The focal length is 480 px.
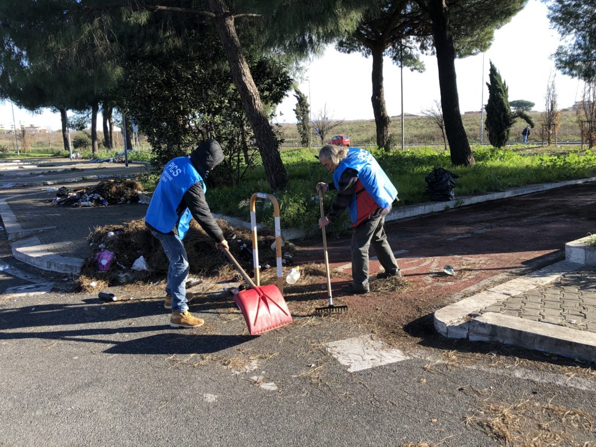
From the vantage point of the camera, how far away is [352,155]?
4.96 metres

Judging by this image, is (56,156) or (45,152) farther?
(45,152)

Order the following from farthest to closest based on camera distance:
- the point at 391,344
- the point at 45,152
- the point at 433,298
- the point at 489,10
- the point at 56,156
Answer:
1. the point at 45,152
2. the point at 56,156
3. the point at 489,10
4. the point at 433,298
5. the point at 391,344

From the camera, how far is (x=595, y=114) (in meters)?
23.1

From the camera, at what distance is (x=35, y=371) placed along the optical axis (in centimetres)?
371

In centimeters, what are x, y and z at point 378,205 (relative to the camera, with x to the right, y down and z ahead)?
(83, -18, 494)

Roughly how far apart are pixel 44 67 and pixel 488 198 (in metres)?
10.0

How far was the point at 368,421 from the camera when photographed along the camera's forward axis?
287 cm

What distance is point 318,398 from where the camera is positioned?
3.15 metres

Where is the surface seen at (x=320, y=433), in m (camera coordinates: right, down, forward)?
(0.13, 1.22, 2.77)

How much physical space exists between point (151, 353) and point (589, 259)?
4.93 m

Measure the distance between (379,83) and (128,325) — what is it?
1684 centimetres

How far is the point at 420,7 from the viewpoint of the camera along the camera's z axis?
1688cm

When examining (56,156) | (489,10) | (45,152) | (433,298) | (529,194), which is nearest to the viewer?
(433,298)

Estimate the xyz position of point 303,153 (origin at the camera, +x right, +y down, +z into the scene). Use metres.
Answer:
(0.25, -3.12, 21.22)

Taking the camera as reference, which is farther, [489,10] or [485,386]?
[489,10]

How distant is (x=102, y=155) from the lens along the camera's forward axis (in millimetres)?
37938

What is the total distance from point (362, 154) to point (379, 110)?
15241 millimetres

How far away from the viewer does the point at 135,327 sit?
4.60 metres

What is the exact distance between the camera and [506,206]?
34.1 feet

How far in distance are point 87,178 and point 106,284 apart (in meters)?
15.2

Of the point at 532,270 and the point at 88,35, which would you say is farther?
the point at 88,35

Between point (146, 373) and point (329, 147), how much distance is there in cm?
283
